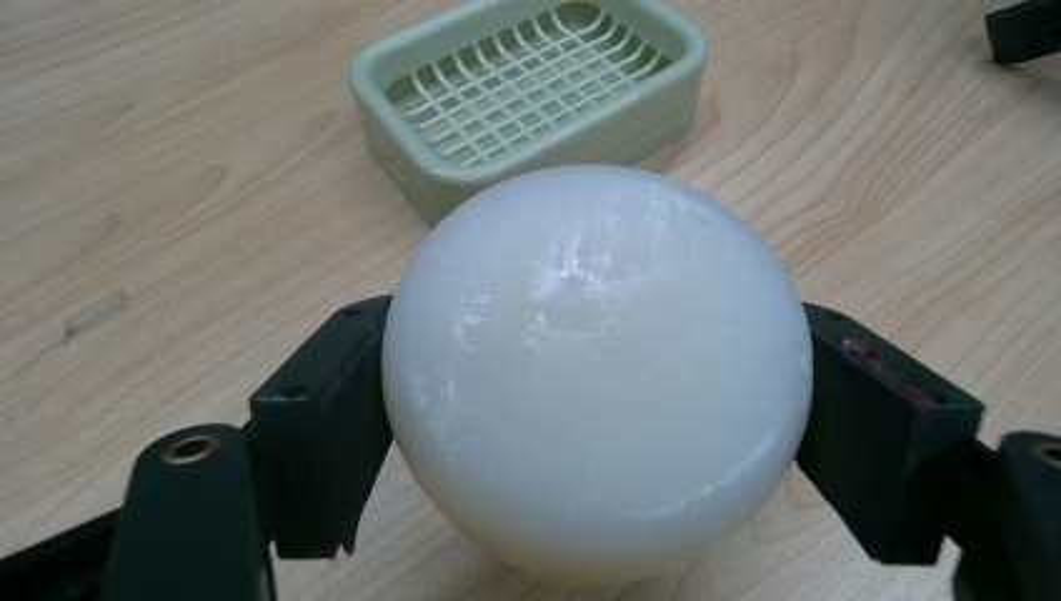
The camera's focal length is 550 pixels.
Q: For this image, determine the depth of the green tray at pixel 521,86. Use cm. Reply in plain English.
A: Relative to the camera, the green tray at pixel 521,86 sits at a depth of 22.1cm.
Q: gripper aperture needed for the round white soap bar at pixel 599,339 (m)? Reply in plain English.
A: For the round white soap bar at pixel 599,339, the width is 0.054m.
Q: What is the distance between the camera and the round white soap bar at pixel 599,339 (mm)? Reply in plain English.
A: The round white soap bar at pixel 599,339 appears at a camera distance of 65mm.
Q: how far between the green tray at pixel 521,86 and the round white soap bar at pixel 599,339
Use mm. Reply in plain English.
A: In the real scene, the green tray at pixel 521,86 and the round white soap bar at pixel 599,339 are separated by 182mm, point to point.
